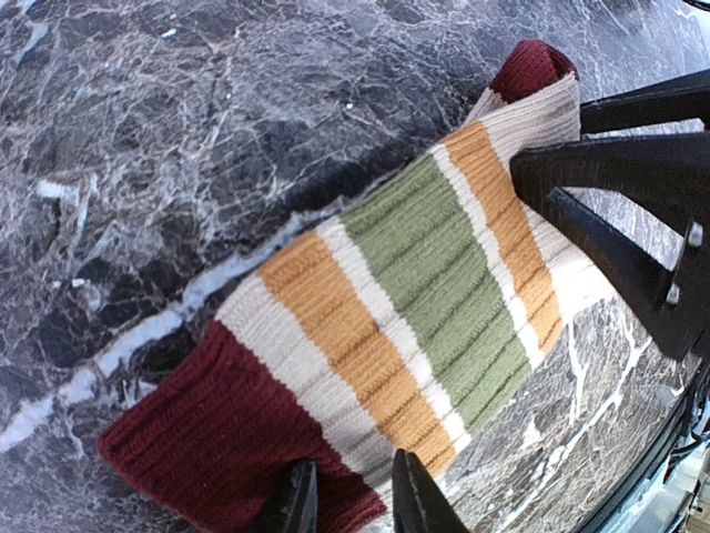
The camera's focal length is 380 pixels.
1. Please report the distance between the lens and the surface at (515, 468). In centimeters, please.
14.0 centimeters, roughly.
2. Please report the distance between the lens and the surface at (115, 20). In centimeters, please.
6.7 centimeters, roughly.
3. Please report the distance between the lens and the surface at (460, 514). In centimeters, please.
13.0 centimeters, roughly.
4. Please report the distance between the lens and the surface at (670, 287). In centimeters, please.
7.9 centimeters, roughly.
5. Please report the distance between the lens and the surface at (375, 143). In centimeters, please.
9.9 centimeters, roughly.
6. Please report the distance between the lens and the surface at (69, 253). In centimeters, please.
7.0 centimeters, roughly.
